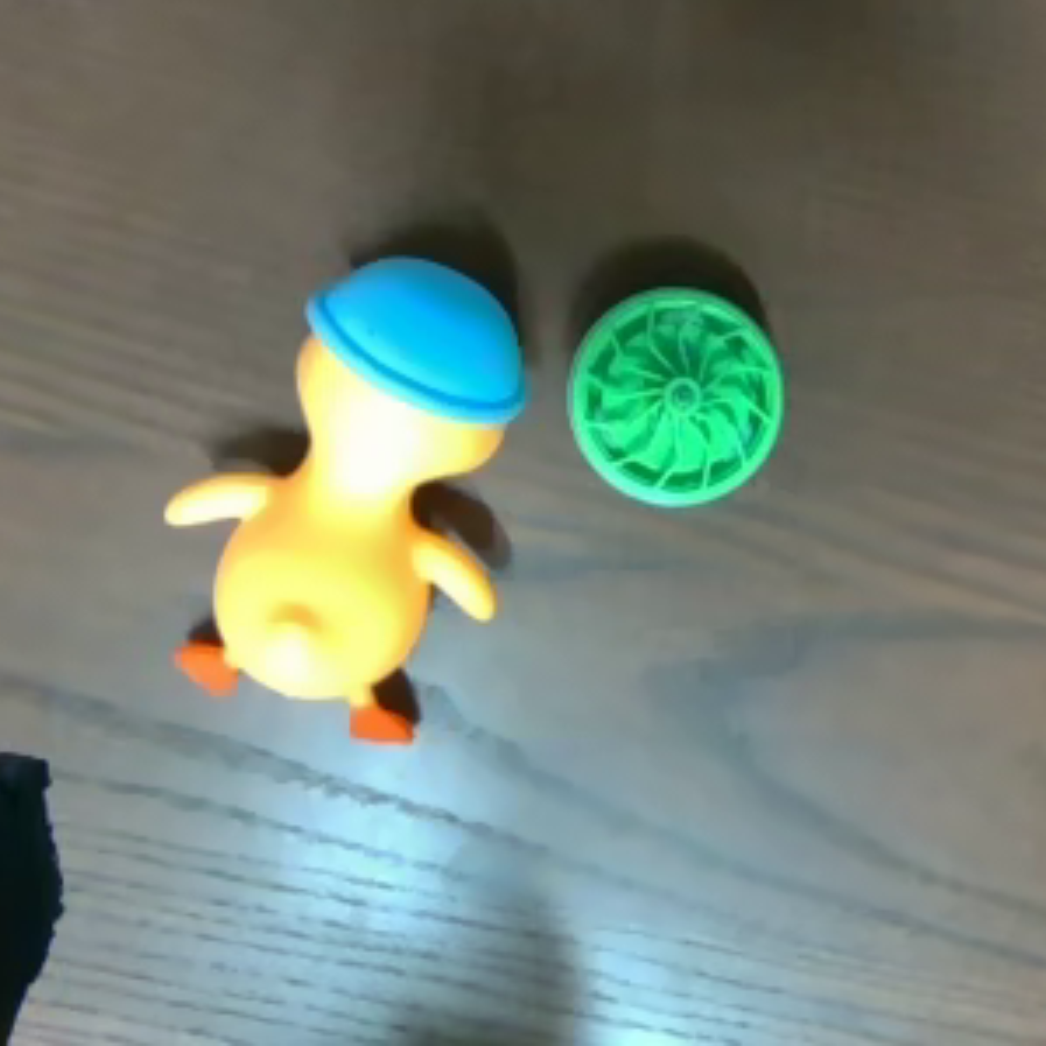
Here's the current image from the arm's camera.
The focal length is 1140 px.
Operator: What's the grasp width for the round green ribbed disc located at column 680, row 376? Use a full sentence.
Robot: Width-wise, the round green ribbed disc located at column 680, row 376 comes in at 5.0 cm.
